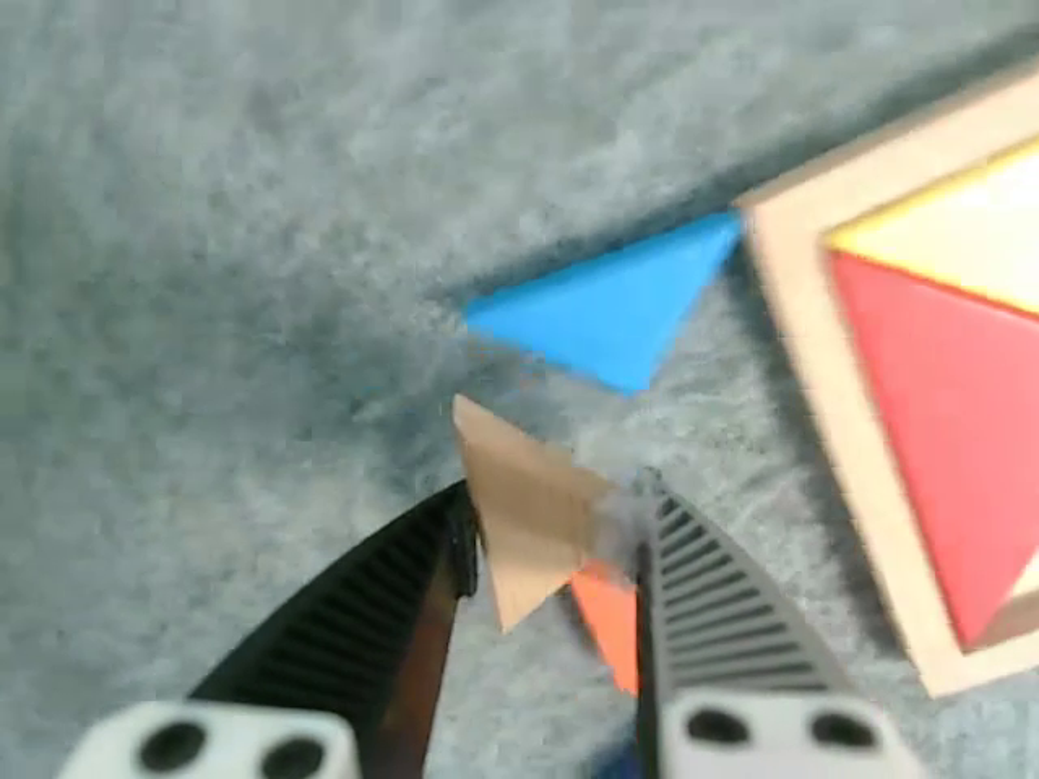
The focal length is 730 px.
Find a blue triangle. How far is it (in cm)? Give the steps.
Pixel: (604, 317)
Opposite edges: (598, 257), (644, 387)
Size in pixels = sqrt((644 - 598)^2 + (387 - 257)^2) = 138 px
Real size: about 2.4 cm
Distance = focal length * real size / size in pixels = 730 * 2.4 / 138 = 12.7 cm
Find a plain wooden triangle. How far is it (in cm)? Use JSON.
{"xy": [536, 502], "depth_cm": 11.7}
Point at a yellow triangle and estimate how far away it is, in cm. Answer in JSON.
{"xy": [965, 234], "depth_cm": 11.1}
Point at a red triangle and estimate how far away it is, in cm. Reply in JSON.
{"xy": [950, 357], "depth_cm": 12.1}
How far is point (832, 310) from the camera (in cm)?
11.9
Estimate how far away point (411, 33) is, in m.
0.110
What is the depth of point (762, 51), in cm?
10.9
